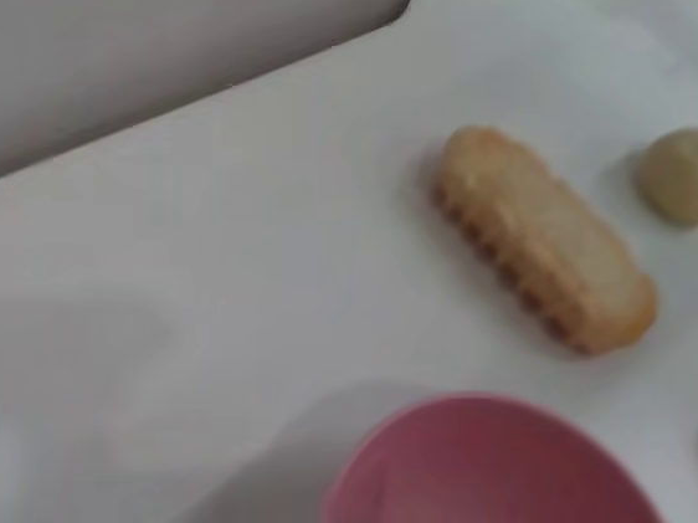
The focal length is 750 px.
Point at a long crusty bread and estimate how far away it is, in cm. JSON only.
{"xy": [574, 271], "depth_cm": 38.5}
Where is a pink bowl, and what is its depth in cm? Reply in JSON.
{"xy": [466, 457], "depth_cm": 32.0}
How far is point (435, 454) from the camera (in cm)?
31.8
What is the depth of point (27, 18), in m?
0.339
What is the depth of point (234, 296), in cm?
37.0
